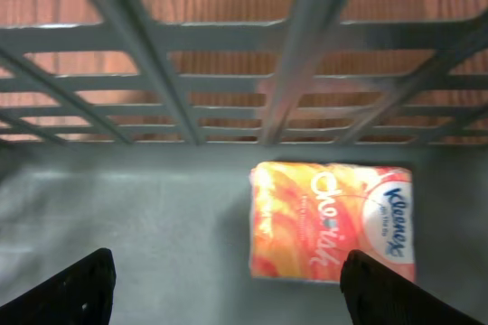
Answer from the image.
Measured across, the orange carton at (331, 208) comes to 7 cm.
